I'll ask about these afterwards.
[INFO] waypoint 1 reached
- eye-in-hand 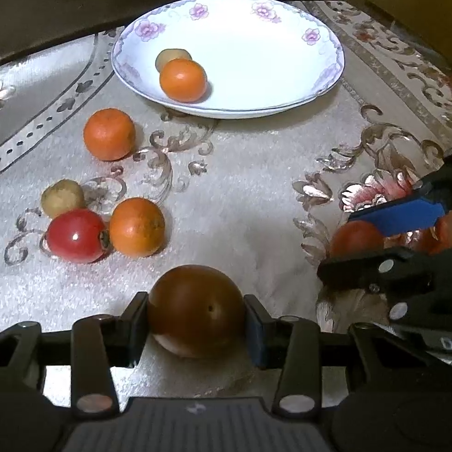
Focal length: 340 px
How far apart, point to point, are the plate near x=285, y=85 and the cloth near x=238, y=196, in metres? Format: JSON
{"estimate_m": 0.108}
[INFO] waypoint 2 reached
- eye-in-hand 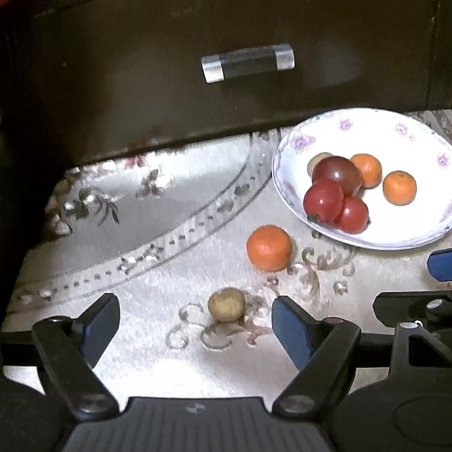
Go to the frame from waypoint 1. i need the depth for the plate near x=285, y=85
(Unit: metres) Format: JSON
{"estimate_m": 0.244}
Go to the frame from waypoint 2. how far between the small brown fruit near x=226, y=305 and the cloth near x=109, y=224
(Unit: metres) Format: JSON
{"estimate_m": 0.159}
